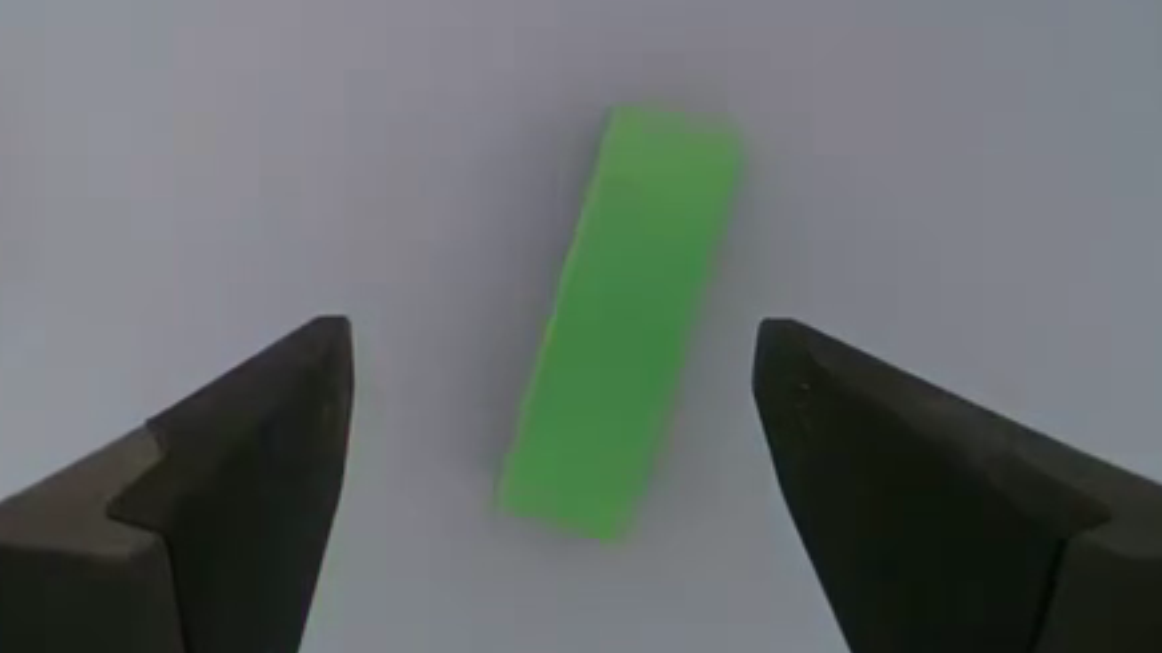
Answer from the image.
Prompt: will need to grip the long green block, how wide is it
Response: Side to side, the width of the long green block is about 2.5 centimetres.

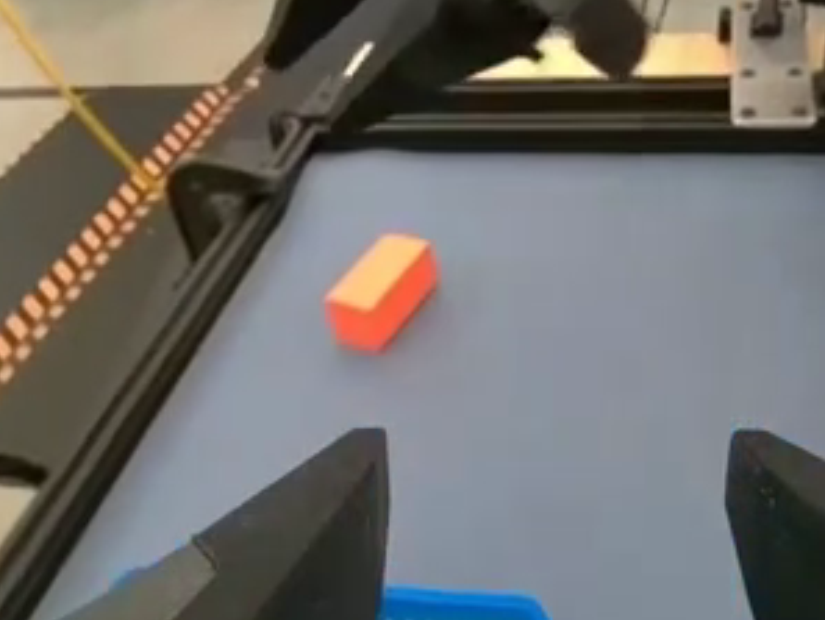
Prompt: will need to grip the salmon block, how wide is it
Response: Side to side, the width of the salmon block is about 4.3 centimetres.

